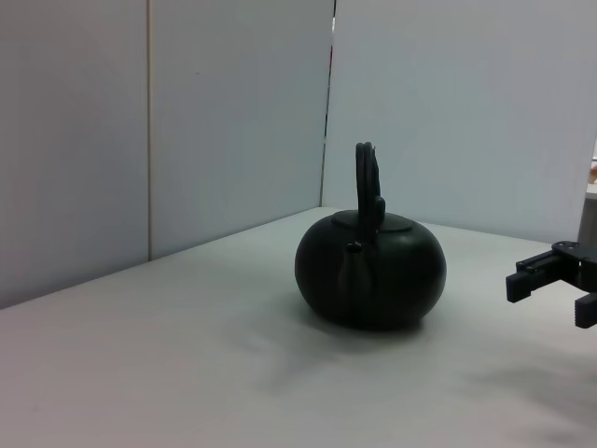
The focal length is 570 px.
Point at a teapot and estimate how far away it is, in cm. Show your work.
Location: (373, 266)
Opposite edges: (324, 217), (444, 287)
Apparent size = √((444 - 324)² + (287 - 217)²) = 139 px
Physical size ≈ 11.8 cm
Distance = focal length · physical size / apparent size = 570 · 11.8 / 139 = 48.4 cm
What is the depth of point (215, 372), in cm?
40.5
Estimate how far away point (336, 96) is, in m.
0.926
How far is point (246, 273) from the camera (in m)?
0.620
